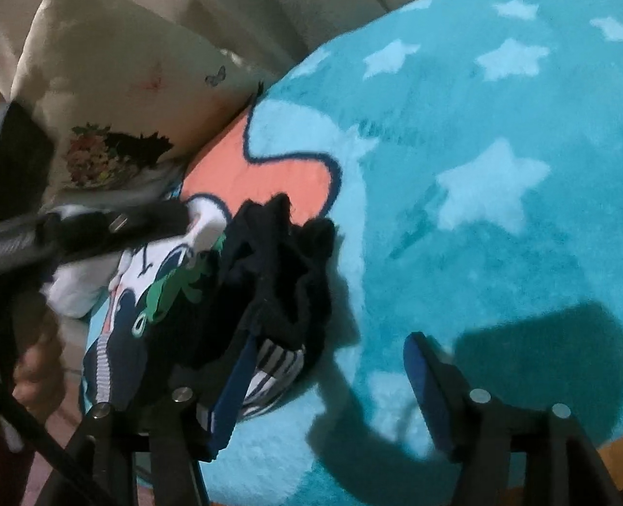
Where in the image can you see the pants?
[280, 273]

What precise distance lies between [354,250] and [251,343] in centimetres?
8.2

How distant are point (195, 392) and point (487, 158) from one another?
0.541 feet

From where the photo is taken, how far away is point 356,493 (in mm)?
111

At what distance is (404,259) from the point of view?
0.141 meters

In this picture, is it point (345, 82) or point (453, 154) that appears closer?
point (453, 154)

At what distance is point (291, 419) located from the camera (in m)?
0.150

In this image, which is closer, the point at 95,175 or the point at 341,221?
the point at 341,221

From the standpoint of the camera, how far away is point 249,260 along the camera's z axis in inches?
6.04

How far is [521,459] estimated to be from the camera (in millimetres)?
75

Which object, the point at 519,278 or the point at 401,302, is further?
the point at 401,302

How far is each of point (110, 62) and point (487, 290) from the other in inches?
14.46

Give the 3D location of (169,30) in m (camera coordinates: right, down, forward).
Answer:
(-0.154, -0.234, 0.219)

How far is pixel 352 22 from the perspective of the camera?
28.8 centimetres

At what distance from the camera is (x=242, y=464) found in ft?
0.517

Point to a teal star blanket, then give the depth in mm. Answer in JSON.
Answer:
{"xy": [526, 167], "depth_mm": 114}

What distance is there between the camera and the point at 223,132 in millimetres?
354

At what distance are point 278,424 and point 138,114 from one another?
0.341m

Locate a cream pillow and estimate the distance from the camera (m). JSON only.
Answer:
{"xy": [107, 85], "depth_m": 0.222}

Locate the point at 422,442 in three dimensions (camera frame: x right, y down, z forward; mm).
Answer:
(48, 84, 105)
